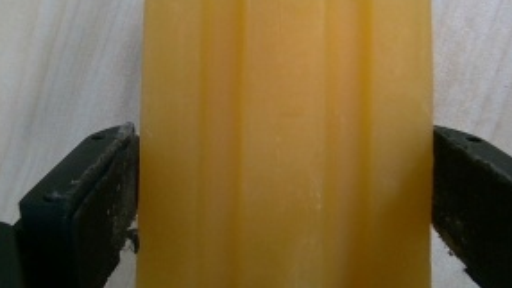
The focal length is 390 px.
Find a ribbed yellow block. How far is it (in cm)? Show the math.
Pixel: (285, 118)
Opposite edges: (142, 154), (430, 154)
Apparent span = 430 − 142 = 288 px
Physical span ≈ 6.0 cm
Depth = focal length × physical span ÷ apparent span = 390 × 6.0 ÷ 288 = 8.1 cm
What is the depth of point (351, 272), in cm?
7.7
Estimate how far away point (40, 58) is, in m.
0.129
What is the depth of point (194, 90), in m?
0.080
